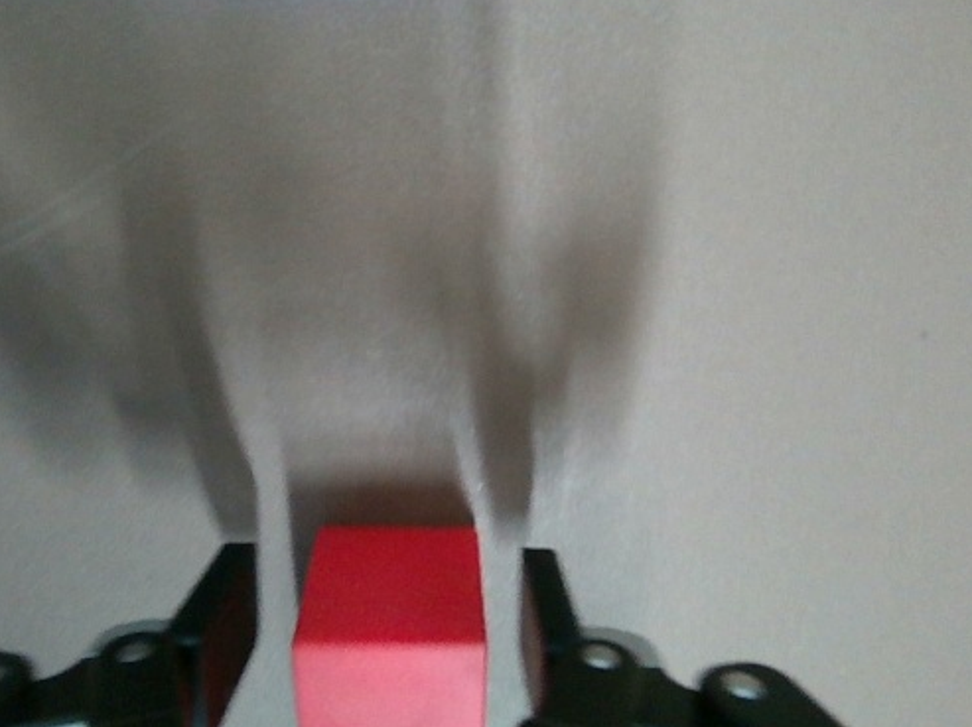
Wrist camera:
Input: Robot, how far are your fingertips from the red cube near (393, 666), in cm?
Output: I'd put it at 3.7 cm.
